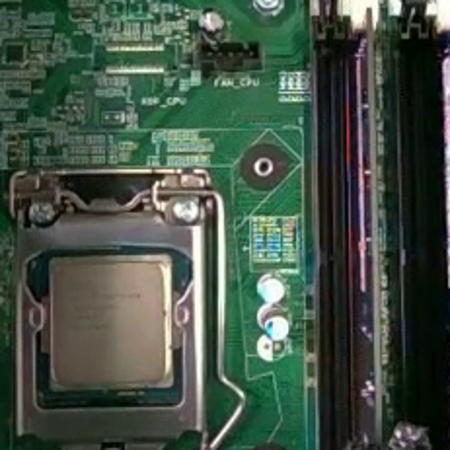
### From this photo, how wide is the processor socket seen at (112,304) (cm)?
2.9 centimeters

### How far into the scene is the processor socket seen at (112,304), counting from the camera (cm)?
18.9 centimeters

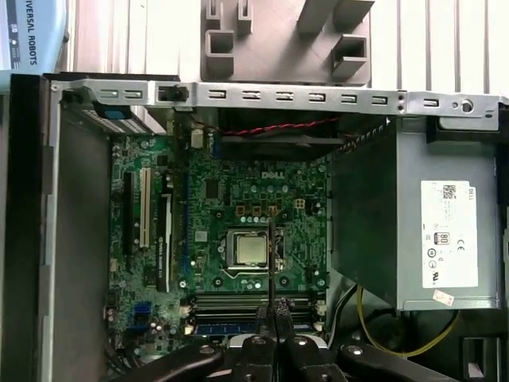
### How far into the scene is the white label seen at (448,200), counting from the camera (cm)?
23.0 centimeters

